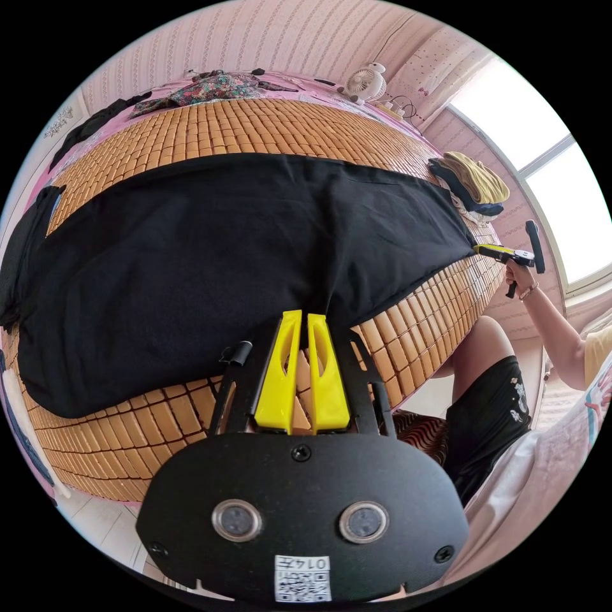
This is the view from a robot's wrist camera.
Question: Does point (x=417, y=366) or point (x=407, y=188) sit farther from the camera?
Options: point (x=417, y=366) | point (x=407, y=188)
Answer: point (x=407, y=188)

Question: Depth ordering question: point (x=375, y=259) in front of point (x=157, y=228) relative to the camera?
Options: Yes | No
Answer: No

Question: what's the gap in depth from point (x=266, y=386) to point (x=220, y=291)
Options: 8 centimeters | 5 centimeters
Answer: 8 centimeters

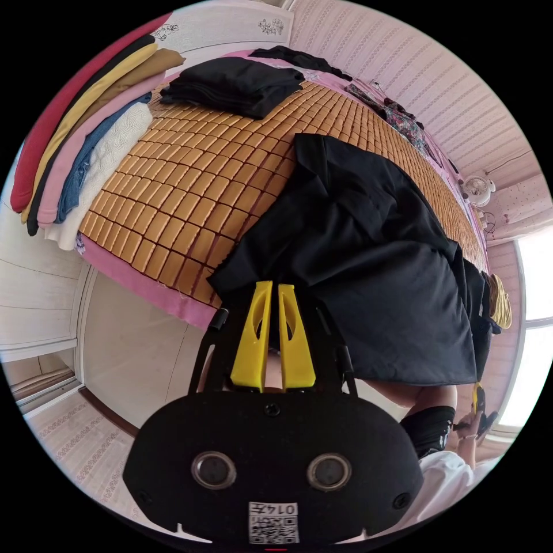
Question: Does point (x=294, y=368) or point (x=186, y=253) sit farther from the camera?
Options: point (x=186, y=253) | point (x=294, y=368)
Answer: point (x=186, y=253)

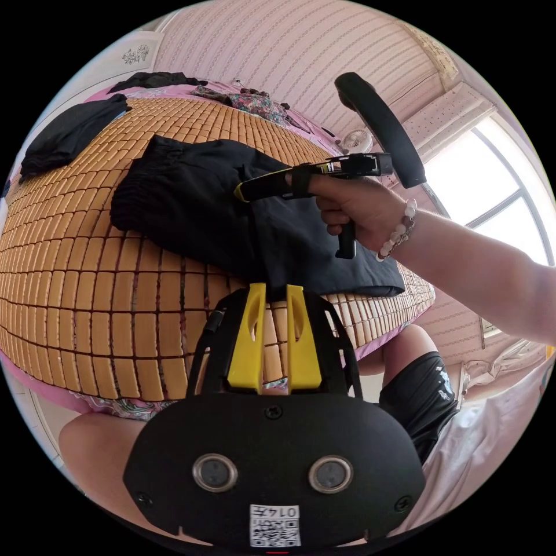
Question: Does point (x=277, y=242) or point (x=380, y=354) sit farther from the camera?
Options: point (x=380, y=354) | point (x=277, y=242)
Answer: point (x=380, y=354)

